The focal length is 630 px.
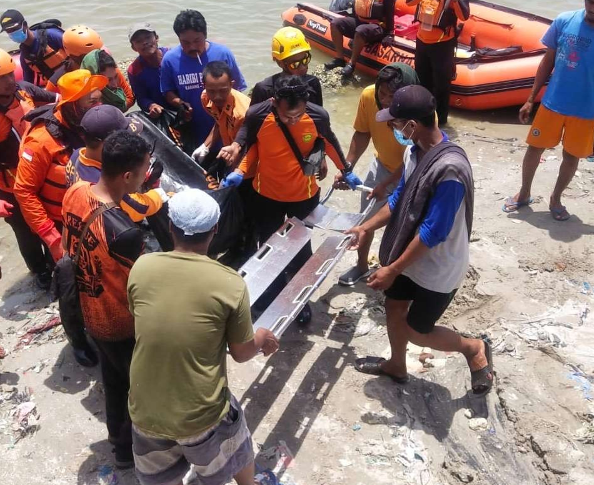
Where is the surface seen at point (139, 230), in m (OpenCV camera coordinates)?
(-0.74, -0.06, 2.98)

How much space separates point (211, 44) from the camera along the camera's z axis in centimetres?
533

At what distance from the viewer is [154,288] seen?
2461mm

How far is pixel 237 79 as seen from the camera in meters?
5.05

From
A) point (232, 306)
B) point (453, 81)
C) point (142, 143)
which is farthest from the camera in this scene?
point (453, 81)

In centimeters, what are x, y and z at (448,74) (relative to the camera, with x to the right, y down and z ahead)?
(178, -198, 723)

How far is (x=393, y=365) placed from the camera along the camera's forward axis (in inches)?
156

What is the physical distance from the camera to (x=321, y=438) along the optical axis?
3741mm

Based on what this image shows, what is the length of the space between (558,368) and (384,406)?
1087mm

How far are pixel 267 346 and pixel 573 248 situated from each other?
3219mm

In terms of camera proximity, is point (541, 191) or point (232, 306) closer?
point (232, 306)

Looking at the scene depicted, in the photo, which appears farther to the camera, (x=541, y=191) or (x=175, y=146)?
(x=541, y=191)

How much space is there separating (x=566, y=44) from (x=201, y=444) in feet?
13.6

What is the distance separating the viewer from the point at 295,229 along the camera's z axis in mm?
4232

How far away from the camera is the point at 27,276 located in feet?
19.2

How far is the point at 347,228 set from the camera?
419 cm

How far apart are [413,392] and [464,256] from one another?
1.08 meters

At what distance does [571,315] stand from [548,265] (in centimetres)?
69

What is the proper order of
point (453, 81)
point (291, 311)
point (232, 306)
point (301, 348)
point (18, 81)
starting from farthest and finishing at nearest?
point (453, 81) > point (18, 81) > point (301, 348) > point (291, 311) > point (232, 306)

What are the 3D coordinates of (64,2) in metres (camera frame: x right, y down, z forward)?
(-4.68, -4.83, 12.38)

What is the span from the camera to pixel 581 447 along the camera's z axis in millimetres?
3420

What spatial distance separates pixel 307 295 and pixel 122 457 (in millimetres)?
1361

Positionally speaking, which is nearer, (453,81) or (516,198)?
(516,198)
